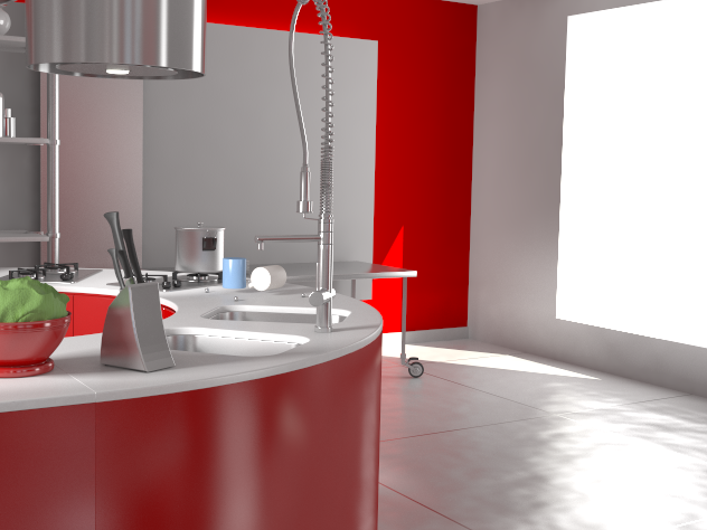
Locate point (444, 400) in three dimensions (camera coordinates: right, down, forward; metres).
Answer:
(0.52, 0.78, 5.70)

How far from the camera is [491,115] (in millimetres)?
7518

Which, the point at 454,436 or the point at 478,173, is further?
the point at 478,173

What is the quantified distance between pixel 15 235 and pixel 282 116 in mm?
1992

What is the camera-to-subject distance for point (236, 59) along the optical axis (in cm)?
629

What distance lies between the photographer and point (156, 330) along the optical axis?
83.9 inches

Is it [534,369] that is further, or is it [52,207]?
[534,369]

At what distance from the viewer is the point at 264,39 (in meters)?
6.38

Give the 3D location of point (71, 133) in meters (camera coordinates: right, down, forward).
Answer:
(-1.63, -0.76, 5.73)

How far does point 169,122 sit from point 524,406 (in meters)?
2.73

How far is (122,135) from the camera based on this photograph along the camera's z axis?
5885 mm

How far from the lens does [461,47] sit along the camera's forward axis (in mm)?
7571

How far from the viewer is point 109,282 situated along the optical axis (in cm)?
363

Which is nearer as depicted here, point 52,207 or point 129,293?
point 129,293

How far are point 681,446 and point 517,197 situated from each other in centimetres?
286

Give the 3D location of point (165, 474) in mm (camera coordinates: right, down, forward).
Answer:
(-375, 417, 1988)

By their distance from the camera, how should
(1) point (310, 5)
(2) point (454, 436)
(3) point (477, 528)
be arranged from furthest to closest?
(1) point (310, 5)
(2) point (454, 436)
(3) point (477, 528)

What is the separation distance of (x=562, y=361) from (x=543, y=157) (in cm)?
146

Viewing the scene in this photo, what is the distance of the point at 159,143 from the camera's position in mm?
6079

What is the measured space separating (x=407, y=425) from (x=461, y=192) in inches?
117

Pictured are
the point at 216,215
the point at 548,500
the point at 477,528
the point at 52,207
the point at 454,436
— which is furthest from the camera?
the point at 216,215

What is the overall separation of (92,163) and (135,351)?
3.95 meters

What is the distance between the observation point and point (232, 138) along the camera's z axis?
6.33 m
